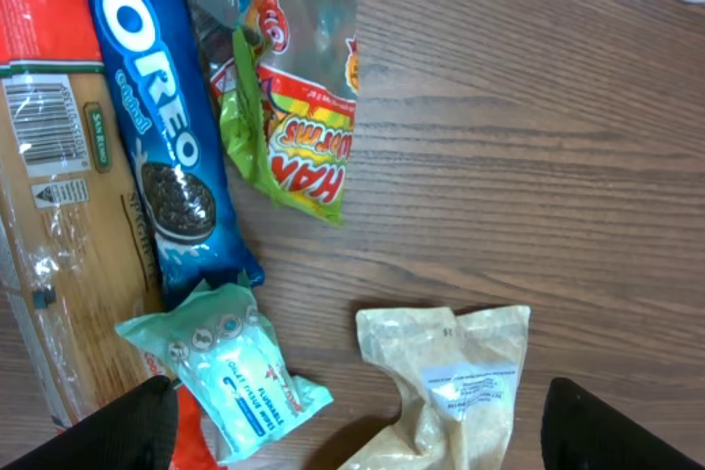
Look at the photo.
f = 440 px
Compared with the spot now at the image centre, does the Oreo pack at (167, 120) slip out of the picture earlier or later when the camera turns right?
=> earlier
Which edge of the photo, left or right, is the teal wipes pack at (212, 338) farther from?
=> right
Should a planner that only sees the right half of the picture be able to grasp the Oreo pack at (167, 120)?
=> no
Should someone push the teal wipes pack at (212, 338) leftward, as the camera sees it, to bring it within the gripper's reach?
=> no
